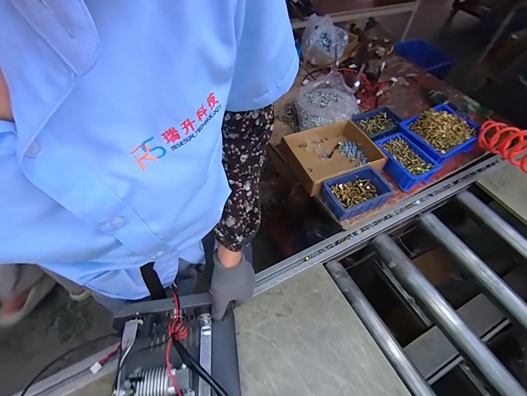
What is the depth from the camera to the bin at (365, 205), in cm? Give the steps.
Edge pixels: (325, 203), (387, 181)
Physical size parallel to the image plane ≈ 15.9 cm
Apparent size = √((387 - 325)² + (203 - 181)²) = 66 px
Focal length ≈ 280 px
Distance from the camera = focal length × physical size / apparent size = 280 × 15.9 / 66 = 67.5 cm
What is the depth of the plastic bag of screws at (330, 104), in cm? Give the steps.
Edge pixels: (295, 107), (353, 92)
Physical size parallel to the image plane ≈ 18.0 cm
Apparent size = √((353 - 295)² + (107 - 92)²) = 60 px
Distance from the camera = focal length × physical size / apparent size = 280 × 18.0 / 60 = 84.0 cm
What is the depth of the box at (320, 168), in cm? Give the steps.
Edge pixels: (290, 170), (370, 139)
Physical size parallel to the image plane ≈ 22.9 cm
Apparent size = √((370 - 290)² + (170 - 139)²) = 86 px
Distance from the camera = focal length × physical size / apparent size = 280 × 22.9 / 86 = 74.6 cm
